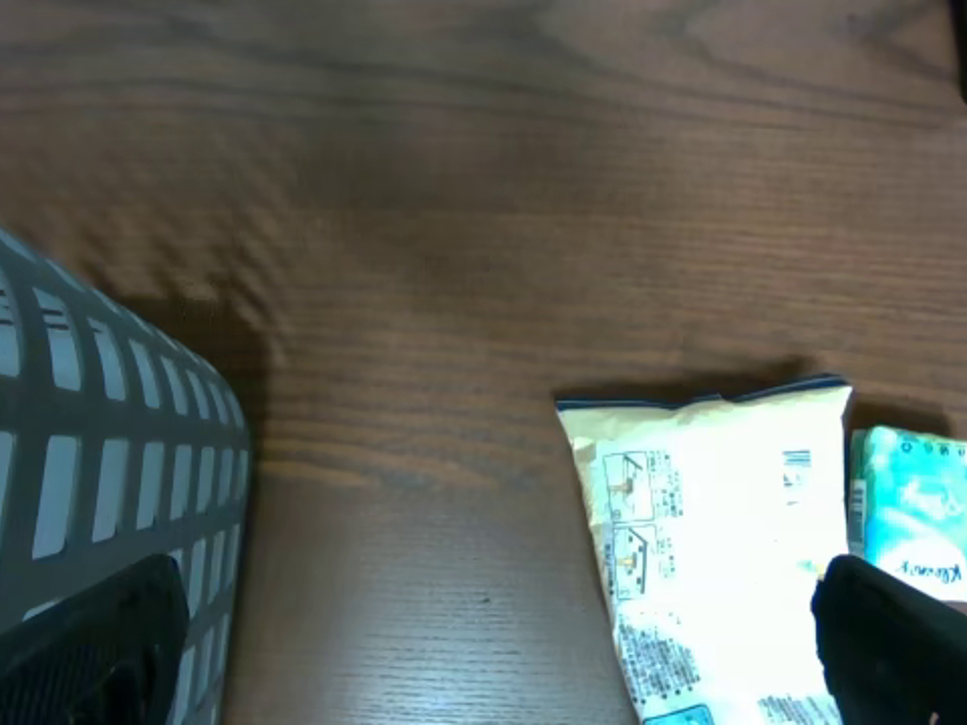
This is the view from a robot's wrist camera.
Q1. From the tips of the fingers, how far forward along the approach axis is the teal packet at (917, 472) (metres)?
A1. 0.175

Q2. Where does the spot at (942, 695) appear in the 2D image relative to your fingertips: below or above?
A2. below

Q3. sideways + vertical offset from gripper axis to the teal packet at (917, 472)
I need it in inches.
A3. right 7.6 and down 4.1

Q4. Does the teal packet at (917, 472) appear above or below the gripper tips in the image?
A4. above

